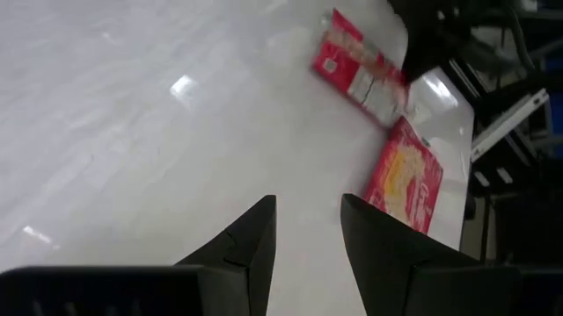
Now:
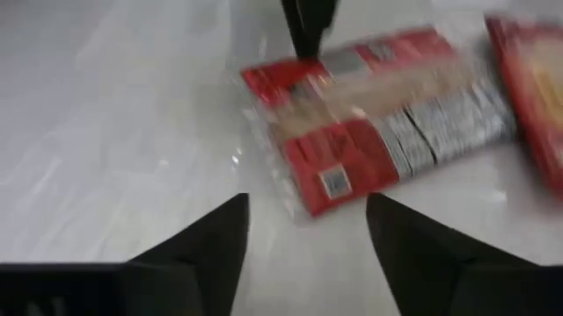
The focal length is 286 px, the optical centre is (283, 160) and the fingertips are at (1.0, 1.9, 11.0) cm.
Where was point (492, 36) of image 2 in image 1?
[395, 126]
